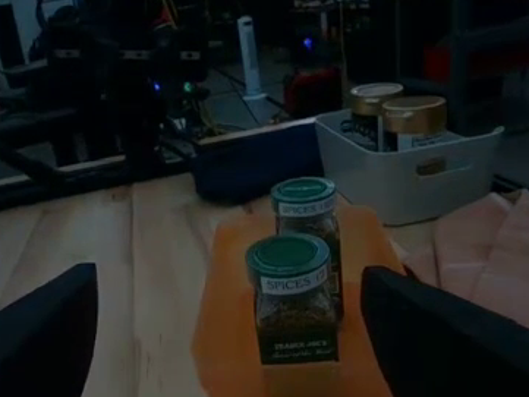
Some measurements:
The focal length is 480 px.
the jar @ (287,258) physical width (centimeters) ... 4
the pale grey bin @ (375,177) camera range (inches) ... 18
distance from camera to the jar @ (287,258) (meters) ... 0.25
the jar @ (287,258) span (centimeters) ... 7
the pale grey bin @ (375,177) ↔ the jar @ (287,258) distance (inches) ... 10
